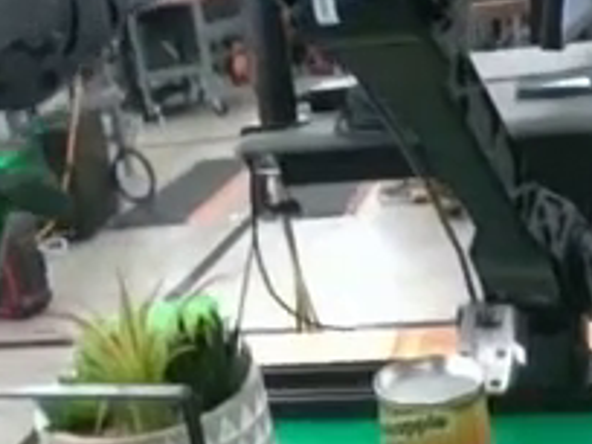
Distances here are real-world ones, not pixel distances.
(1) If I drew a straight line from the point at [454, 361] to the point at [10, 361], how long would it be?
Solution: About 2968 mm.
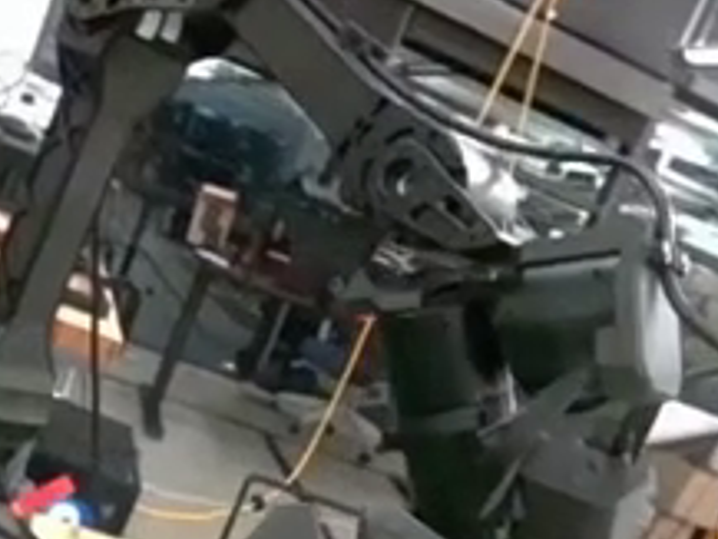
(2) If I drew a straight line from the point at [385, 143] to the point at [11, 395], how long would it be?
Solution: About 308 mm.
